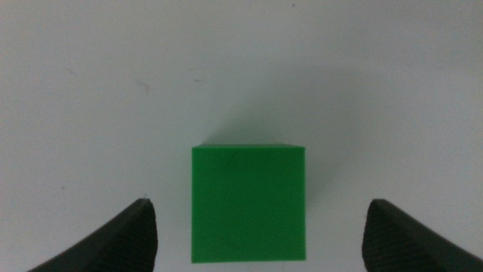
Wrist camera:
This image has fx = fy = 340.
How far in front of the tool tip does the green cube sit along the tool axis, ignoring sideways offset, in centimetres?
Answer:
2.6
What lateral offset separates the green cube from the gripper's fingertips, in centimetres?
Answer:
left 0.3
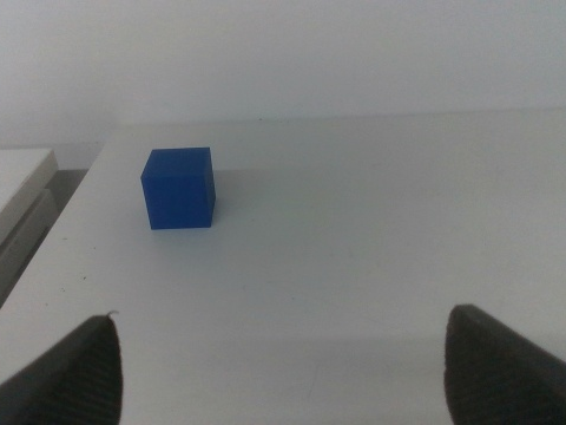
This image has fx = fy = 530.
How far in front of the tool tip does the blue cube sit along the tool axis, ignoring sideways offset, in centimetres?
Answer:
29.0
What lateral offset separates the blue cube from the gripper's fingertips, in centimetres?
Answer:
left 7.0
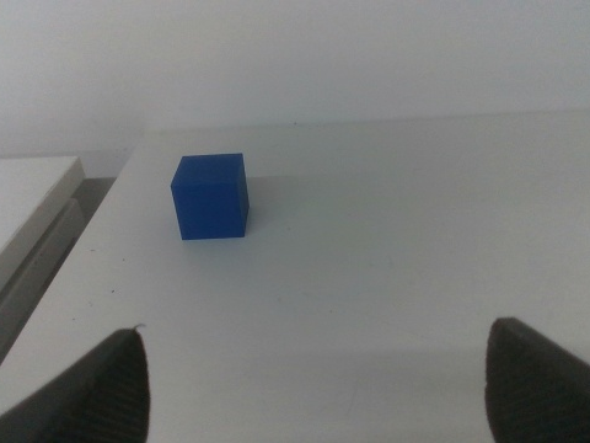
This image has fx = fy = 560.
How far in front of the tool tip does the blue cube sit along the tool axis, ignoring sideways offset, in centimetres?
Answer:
29.0
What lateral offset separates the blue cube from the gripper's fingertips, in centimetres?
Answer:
left 6.8
